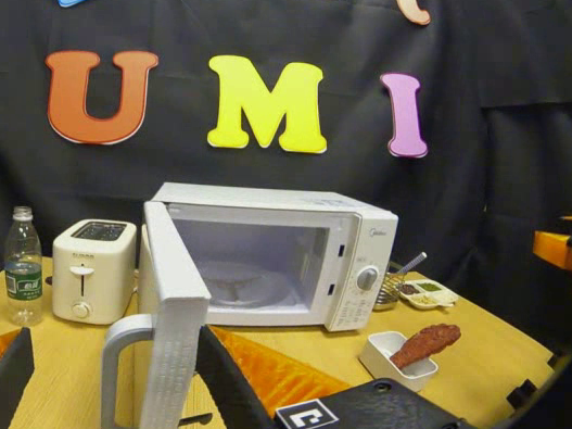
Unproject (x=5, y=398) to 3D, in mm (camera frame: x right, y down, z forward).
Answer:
(-82, 78, 75)

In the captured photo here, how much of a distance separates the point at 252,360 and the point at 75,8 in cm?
103.2

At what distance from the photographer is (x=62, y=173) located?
72.3cm

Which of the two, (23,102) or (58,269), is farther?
(23,102)

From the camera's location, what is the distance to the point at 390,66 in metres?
1.020

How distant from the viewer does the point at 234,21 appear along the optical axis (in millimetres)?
845

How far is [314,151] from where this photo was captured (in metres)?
0.967

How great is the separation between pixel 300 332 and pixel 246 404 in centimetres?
47.9

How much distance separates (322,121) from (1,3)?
3.270ft

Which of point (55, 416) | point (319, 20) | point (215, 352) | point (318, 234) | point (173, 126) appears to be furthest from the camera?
point (319, 20)

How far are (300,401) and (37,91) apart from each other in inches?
36.51

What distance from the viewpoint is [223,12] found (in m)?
0.829

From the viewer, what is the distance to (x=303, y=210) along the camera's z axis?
0.510 metres

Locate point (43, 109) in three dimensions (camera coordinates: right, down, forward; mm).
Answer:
(-585, -304, 670)

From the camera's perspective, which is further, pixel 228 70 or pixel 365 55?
pixel 365 55

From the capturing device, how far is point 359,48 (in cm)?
98.2

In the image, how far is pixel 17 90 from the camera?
61.8 centimetres

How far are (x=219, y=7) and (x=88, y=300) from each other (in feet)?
2.993

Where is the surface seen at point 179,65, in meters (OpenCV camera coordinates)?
(-0.252, -0.445, 0.808)

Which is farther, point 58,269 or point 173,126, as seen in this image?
point 173,126

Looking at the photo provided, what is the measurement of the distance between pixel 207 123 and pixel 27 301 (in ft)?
2.146

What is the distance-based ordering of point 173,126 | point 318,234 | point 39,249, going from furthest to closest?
point 173,126, point 318,234, point 39,249

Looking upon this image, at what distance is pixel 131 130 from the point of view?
30.86 inches
